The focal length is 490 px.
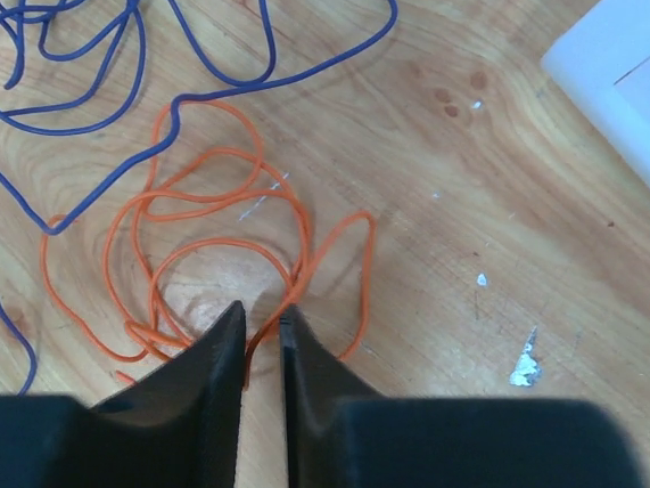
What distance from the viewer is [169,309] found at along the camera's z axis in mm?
162

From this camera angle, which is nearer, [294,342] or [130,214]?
[294,342]

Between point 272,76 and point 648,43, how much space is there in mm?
98

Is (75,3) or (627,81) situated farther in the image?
(75,3)

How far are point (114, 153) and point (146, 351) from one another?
6.9cm

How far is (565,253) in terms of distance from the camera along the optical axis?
0.15 meters

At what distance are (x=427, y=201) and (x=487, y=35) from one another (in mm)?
51

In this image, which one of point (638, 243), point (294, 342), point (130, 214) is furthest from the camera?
point (130, 214)

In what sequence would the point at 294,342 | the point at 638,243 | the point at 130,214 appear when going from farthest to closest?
1. the point at 130,214
2. the point at 638,243
3. the point at 294,342

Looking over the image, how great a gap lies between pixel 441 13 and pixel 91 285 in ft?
0.47

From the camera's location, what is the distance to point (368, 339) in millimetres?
153

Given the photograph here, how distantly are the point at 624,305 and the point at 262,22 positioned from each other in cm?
13.7

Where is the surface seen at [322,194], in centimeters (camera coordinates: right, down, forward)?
(-0.1, -1.5, 15.4)

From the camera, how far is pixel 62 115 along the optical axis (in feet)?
0.55

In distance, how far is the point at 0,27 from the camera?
16.9 centimetres

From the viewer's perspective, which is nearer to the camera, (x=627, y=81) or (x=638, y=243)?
(x=627, y=81)

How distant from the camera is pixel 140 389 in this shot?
80 mm

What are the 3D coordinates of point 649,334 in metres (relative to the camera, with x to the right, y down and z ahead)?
(0.090, 0.025, 0.143)

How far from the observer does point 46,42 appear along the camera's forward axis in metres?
0.17

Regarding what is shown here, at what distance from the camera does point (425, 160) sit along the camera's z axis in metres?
0.15

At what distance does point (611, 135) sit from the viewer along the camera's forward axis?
118 millimetres

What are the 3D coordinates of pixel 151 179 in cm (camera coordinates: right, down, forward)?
(-5.9, -2.2, 16.2)

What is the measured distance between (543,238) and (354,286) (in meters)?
0.06
